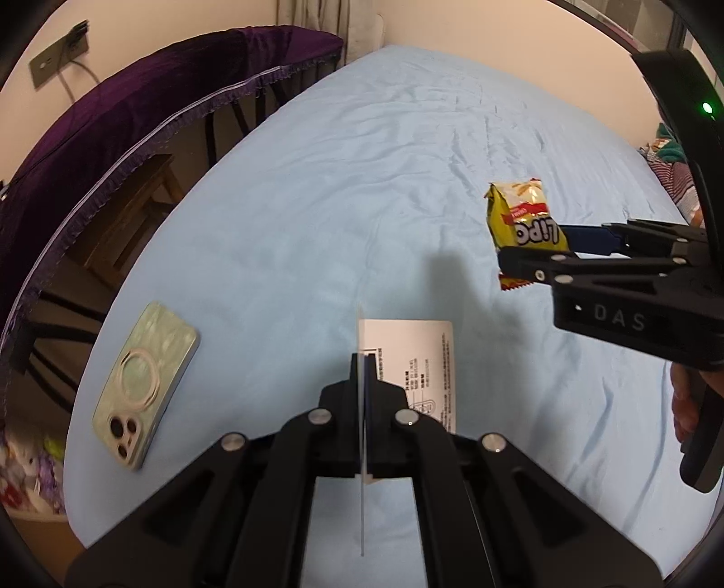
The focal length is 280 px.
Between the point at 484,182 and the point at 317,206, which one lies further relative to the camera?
the point at 484,182

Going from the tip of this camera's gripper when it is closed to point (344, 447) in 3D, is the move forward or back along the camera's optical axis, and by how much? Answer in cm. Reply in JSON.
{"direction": "back", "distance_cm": 6.0}

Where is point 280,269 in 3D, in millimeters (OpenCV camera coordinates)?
(-77, -23, 250)

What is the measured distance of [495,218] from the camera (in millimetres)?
151

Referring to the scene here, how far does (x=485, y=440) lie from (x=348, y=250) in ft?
0.73

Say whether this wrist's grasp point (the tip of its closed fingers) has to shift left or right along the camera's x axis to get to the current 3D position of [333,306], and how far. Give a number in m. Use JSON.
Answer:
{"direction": "left", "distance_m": 0.025}

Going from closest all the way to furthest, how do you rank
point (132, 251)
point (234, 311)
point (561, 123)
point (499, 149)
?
1. point (234, 311)
2. point (499, 149)
3. point (561, 123)
4. point (132, 251)

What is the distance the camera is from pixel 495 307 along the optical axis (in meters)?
0.24

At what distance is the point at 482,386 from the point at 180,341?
0.26 meters

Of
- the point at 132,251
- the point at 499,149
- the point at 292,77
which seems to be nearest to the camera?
the point at 499,149

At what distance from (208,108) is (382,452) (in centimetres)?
67.0

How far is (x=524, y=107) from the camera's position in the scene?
0.55 metres

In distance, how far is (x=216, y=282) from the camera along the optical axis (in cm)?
24.0

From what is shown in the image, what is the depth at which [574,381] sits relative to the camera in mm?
208

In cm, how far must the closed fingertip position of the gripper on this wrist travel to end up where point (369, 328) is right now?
2.0

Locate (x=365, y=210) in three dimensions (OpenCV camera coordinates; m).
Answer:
(0.003, -0.091, 0.292)

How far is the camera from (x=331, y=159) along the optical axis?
335 mm

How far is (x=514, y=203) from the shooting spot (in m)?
0.14

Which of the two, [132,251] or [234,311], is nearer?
[234,311]

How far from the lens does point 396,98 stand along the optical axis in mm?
462

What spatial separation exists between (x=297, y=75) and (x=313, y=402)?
1.06 meters

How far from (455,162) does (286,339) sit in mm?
328

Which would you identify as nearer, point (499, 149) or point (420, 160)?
point (420, 160)

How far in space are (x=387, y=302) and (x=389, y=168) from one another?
7.58 inches

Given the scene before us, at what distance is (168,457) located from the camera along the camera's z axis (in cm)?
15.8

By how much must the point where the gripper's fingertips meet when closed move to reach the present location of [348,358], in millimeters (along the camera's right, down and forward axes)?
(-11, 16, 84)

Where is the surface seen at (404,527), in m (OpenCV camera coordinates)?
(0.031, 0.175, 0.151)
